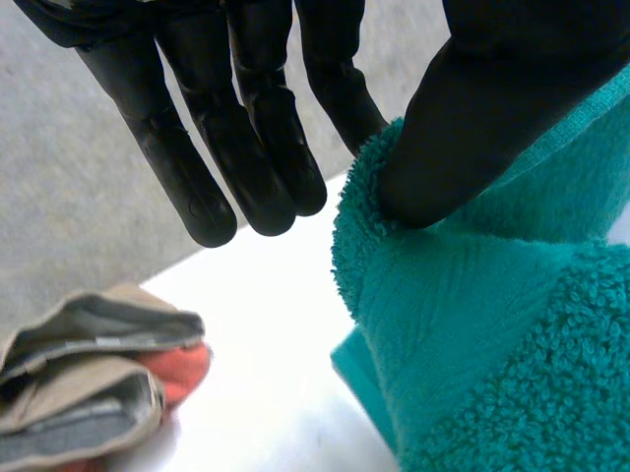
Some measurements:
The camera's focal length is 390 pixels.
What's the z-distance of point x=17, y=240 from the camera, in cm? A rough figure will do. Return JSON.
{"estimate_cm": 60}
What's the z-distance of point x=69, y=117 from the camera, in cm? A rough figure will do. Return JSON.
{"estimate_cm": 59}
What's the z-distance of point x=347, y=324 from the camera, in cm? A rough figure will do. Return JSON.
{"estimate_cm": 38}
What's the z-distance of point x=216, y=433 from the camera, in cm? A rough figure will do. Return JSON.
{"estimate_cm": 32}
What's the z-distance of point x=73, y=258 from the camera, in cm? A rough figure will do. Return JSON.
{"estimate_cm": 64}
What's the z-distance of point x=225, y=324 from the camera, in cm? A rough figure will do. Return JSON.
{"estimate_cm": 46}
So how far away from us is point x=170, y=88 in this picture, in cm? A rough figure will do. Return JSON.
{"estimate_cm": 65}
